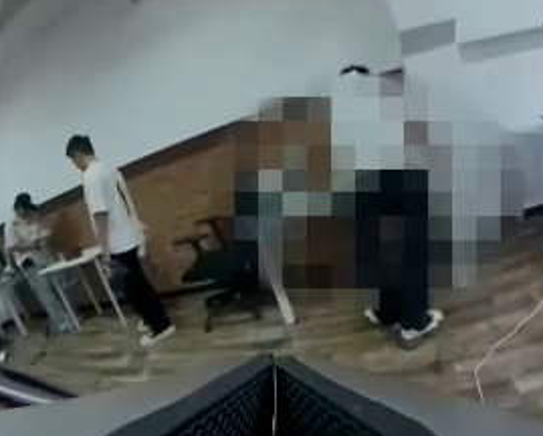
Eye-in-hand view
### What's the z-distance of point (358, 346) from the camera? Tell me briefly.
Point (358, 346) is at a depth of 1.49 metres.

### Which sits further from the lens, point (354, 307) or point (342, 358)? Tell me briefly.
As for point (342, 358) and point (354, 307), the farther away is point (354, 307).

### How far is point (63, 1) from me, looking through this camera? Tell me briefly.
The camera sees point (63, 1) at a depth of 2.01 metres.

